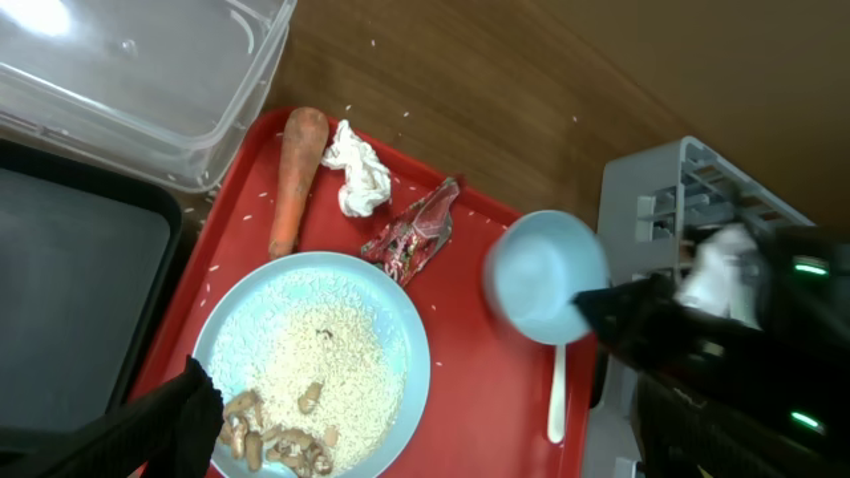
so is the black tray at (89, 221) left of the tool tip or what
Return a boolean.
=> true
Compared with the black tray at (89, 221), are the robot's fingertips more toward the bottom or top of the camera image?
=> bottom
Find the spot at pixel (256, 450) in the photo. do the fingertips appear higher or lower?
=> higher
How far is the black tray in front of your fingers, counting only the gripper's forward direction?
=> about 19.9 cm
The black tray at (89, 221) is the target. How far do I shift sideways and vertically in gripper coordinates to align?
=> 23.3 cm to the left and 4.6 cm down
